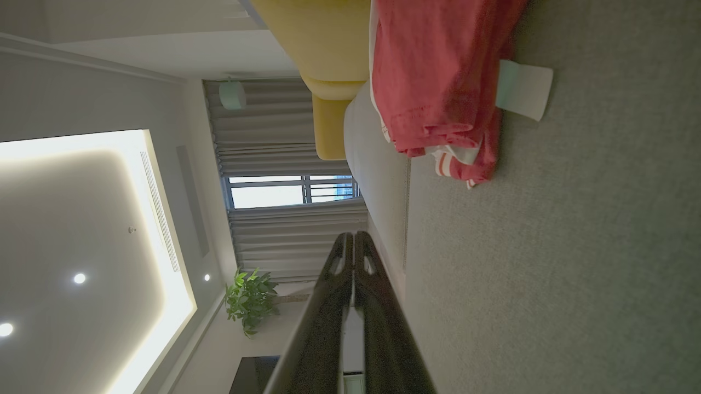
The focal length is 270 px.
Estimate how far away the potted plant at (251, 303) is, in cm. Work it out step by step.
Physical size ~ 73.1 cm
Edges: (250, 274), (253, 333)
Apparent size = sqrt((253 - 250)**2 + (333 - 274)**2) = 59 px
Distance = focal length * physical size / apparent size = 270 * 73.1 / 59 = 334.5 cm
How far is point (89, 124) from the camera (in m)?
2.011
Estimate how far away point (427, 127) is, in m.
0.167
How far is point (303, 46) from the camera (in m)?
0.741
